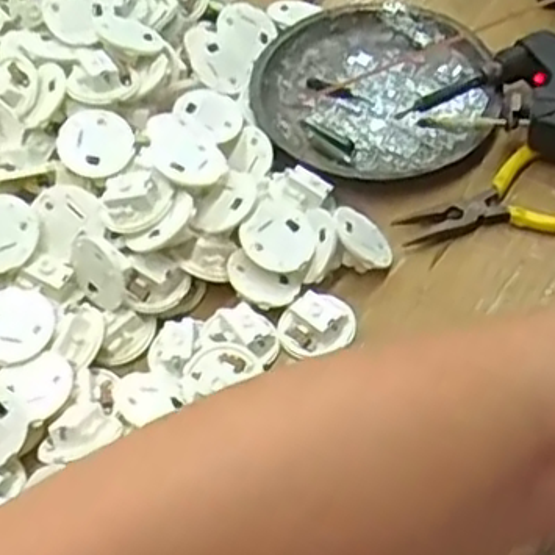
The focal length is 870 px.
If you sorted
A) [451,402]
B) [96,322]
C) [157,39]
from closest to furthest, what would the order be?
[451,402], [96,322], [157,39]

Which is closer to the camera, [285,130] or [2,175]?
[2,175]

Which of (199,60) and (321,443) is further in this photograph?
(199,60)

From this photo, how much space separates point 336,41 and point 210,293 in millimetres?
207

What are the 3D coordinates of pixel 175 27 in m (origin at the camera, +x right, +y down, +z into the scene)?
(-0.062, -0.153, 0.548)

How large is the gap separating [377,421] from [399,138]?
11.10 inches

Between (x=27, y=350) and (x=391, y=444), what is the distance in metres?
0.22

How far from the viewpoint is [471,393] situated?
259 millimetres

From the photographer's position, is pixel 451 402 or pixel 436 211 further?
pixel 436 211

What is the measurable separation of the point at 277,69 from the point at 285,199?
11.1 cm

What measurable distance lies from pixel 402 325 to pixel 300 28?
223mm

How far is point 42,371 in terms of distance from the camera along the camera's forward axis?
41.9 centimetres

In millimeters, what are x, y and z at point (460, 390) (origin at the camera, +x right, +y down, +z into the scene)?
(56, 34, 260)

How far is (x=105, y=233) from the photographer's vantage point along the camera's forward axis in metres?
0.45

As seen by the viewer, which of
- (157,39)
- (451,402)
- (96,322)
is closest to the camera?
(451,402)

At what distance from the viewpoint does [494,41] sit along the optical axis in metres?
0.55

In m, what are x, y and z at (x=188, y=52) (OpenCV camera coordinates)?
(-0.054, -0.137, 0.545)

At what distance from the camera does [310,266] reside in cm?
44.9

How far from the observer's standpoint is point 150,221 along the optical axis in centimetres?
44.0

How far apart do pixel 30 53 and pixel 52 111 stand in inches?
1.71

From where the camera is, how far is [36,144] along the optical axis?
0.48m

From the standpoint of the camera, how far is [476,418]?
0.26 metres

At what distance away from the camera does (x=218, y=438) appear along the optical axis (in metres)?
0.27
